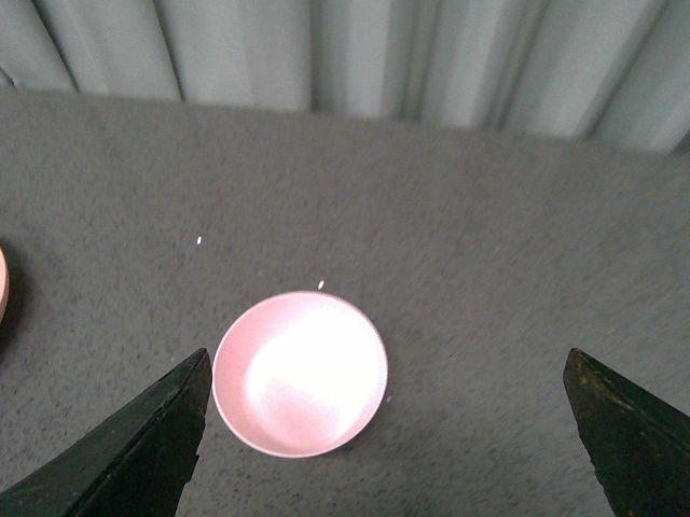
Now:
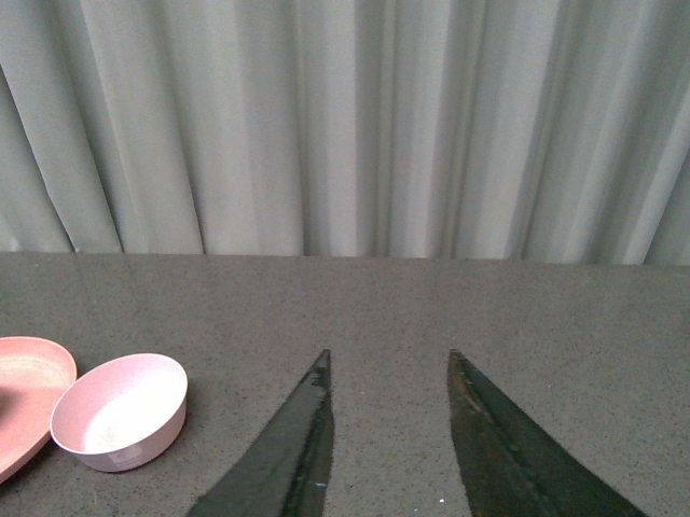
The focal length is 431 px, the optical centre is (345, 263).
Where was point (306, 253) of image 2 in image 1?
[314, 107]
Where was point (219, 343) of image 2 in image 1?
[195, 233]
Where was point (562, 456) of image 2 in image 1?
on the gripper
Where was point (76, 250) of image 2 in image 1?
[14, 83]
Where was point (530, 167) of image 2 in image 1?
[653, 2]
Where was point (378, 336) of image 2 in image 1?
[400, 240]
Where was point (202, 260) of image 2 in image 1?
[178, 109]
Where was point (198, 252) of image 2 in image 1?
[174, 98]
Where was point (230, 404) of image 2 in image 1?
[205, 323]
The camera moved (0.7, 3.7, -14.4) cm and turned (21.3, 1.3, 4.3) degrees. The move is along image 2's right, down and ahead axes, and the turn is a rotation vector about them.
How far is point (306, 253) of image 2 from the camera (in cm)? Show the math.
Match in image 1: (314, 107)
Lens distortion: small
With the camera's turn undone = (314, 107) rotated by (-21.3, -1.3, -4.3) degrees = (301, 276)
Disparity in y = 276 - 253 = 23 px
Pixels from centre = 276 - 263 = 13 px
Depth = (focal length * move down - pixels from centre * move ahead) / disparity = (431 * 3.7 - 13 * (-14.4)) / 23 = (1594.7 - (-187.2)) / 23 = 1781.9 / 23 = 77.5 cm
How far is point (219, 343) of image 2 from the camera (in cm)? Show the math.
Match in image 1: (195, 233)
Lens distortion: small
With the camera's turn undone = (195, 233) rotated by (-21.3, -1.3, -4.3) degrees = (180, 410)
Disparity in y = 410 - 343 = 67 px
Pixels from centre = 410 - 263 = 147 px
Depth = (focal length * move down - pixels from centre * move ahead) / disparity = (431 * 3.7 - 147 * (-14.4)) / 67 = (1594.7 - (-2116.8)) / 67 = 3711.5 / 67 = 55.4 cm
